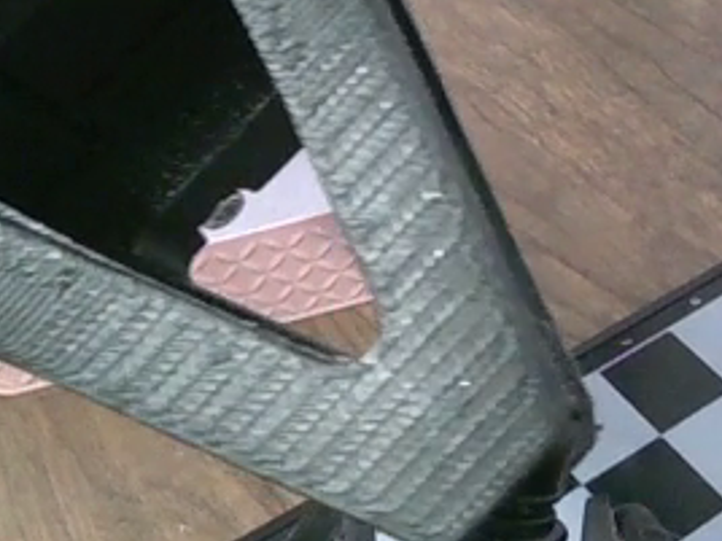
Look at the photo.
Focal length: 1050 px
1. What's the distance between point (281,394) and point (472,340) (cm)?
About 1.5cm
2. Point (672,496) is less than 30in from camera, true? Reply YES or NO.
YES
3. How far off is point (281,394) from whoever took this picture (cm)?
About 8.0cm
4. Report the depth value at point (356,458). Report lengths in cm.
About 7.9cm
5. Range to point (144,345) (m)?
About 0.081m
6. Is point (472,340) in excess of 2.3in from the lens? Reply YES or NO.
YES
